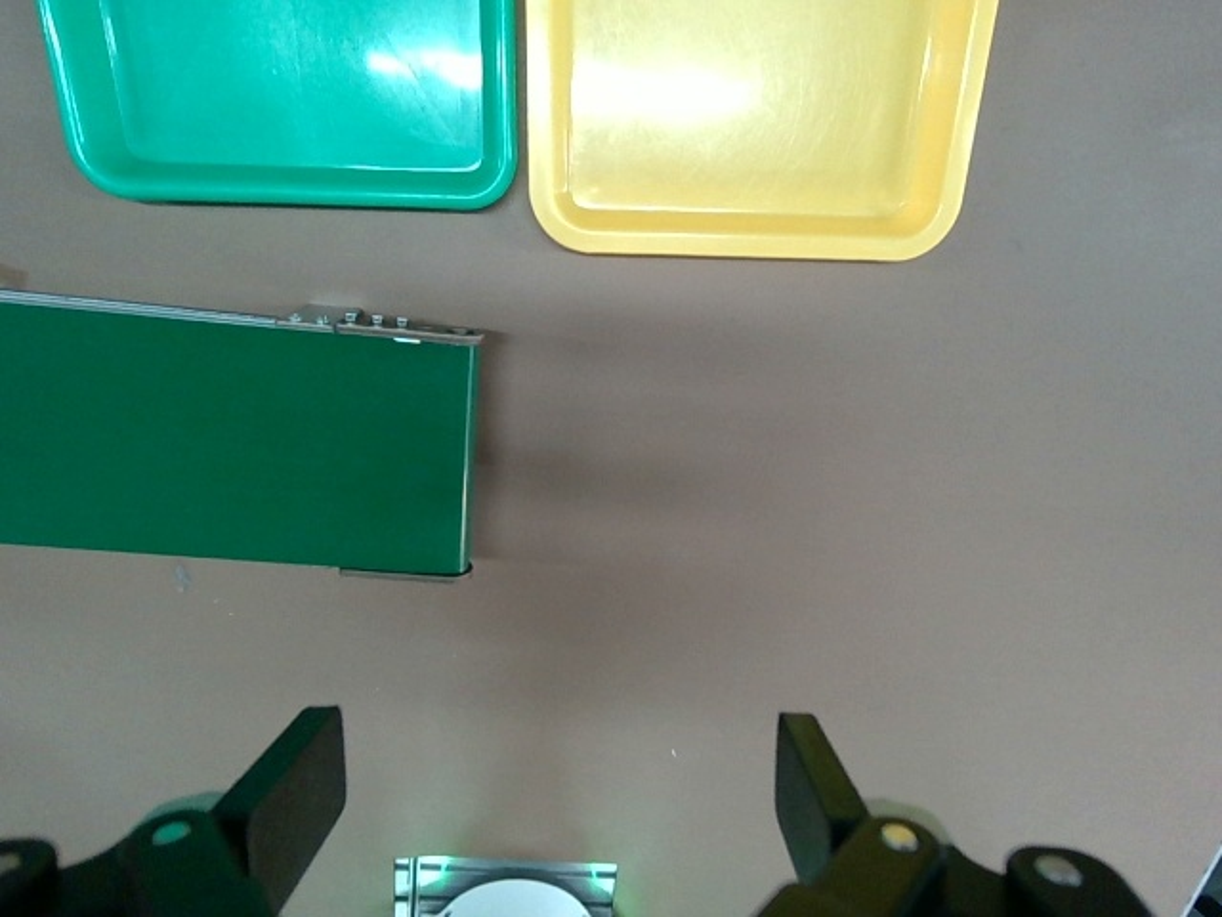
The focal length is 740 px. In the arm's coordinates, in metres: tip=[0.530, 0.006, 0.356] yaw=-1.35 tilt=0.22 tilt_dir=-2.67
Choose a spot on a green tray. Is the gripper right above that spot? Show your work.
Green tray: at (340, 104)
Where the gripper would land: (565, 381)
Gap right in the image ≈ -0.127 m
Gap up in the image ≈ 0.172 m
Image right, in the arm's axes = (cos(yaw), sin(yaw)) = (cos(-1.35), sin(-1.35)) = (0.219, -0.976)
Image up, in the arm's axes = (-sin(yaw), cos(yaw)) = (0.976, 0.219)
Move = gap right × image right + gap up × image up = -0.127 × (0.219, -0.976) + 0.172 × (0.976, 0.219) = (0.140, 0.162) m
New position = tip + move = (0.530, 0.006) + (0.140, 0.162) = (0.670, 0.168) m
Distance to move = √(0.140² + 0.162²) = 0.214 m
Lined up (within 0.02 m)? 0.214 ≥ 0.02, so no
